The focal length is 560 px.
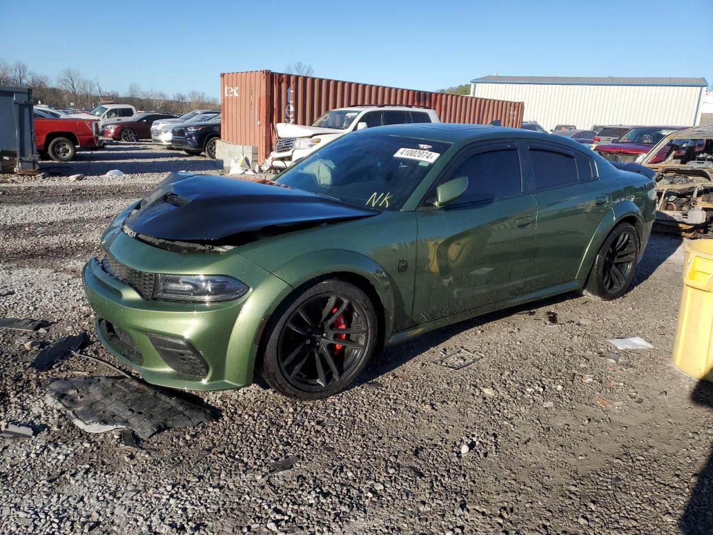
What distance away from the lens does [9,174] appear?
40.7 feet

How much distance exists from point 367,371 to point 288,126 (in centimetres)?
1005

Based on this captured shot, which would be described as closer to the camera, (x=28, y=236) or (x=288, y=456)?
(x=288, y=456)

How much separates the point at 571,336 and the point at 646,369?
2.09 ft

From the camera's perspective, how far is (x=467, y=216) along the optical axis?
150 inches

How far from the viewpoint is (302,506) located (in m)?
2.46

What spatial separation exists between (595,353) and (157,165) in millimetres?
14243

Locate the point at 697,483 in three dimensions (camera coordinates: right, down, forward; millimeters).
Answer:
(1676, 1062, 2744)

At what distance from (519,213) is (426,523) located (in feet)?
8.11

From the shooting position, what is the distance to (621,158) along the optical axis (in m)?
14.5

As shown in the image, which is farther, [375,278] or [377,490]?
[375,278]

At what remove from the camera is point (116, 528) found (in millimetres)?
2277

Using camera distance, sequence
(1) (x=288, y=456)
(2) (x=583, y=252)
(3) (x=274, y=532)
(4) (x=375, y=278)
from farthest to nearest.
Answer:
(2) (x=583, y=252), (4) (x=375, y=278), (1) (x=288, y=456), (3) (x=274, y=532)

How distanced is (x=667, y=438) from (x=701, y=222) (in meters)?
6.19

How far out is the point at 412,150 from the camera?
4016mm

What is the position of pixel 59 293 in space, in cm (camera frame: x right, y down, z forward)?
(-260, 23, 488)

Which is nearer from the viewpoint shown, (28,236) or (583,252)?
(583,252)

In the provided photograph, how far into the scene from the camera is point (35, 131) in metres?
14.7

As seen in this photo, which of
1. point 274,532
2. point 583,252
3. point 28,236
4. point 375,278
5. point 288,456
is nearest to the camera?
point 274,532

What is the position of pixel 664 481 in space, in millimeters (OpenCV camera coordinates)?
(1520, 1053, 2750)

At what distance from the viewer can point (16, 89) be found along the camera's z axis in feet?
38.6

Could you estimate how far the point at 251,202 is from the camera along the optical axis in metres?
3.35

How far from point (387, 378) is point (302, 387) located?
680mm
